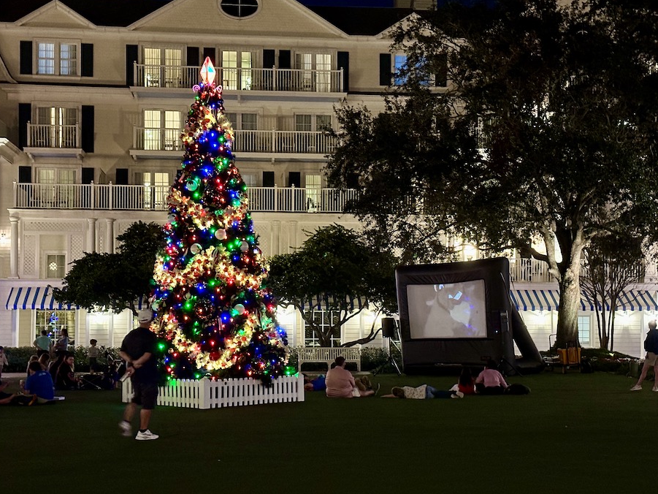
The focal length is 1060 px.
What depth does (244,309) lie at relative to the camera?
64.4ft

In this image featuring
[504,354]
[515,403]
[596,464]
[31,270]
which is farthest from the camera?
[31,270]

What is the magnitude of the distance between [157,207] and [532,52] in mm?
19468

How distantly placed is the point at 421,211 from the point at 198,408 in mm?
17138

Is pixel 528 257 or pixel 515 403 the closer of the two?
pixel 515 403

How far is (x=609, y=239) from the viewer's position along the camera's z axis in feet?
126

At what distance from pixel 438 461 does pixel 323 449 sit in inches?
66.7

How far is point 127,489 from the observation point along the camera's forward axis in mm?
9473

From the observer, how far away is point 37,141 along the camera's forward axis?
4494 cm

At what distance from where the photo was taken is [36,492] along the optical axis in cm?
935

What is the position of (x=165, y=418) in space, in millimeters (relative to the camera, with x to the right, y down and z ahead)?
(-2635, 2759, 16952)

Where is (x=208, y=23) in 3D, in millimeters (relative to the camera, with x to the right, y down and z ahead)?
(-5217, -9659, 45689)

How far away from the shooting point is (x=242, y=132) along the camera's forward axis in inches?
1806

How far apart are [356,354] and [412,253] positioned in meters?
4.07

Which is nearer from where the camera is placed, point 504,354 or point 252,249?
point 252,249

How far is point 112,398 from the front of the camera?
22.1 meters

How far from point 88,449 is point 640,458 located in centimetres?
637

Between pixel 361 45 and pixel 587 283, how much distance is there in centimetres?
1456

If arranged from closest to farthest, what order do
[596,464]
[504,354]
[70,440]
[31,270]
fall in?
[596,464]
[70,440]
[504,354]
[31,270]

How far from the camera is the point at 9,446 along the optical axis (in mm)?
12977

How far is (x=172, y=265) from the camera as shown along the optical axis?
1964 cm

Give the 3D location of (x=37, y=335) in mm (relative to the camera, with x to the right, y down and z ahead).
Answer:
(-12615, 3810, 45515)

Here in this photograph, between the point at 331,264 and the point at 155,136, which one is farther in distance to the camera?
the point at 155,136
